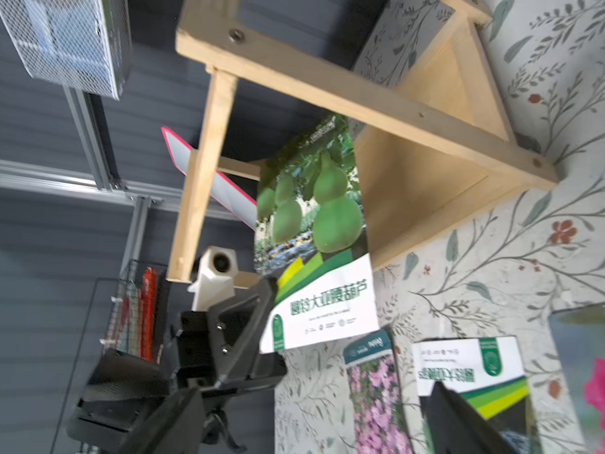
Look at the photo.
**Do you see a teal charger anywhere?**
no

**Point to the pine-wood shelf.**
(413, 188)

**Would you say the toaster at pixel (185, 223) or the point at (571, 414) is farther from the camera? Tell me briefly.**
This image doesn't seem to have a toaster in it.

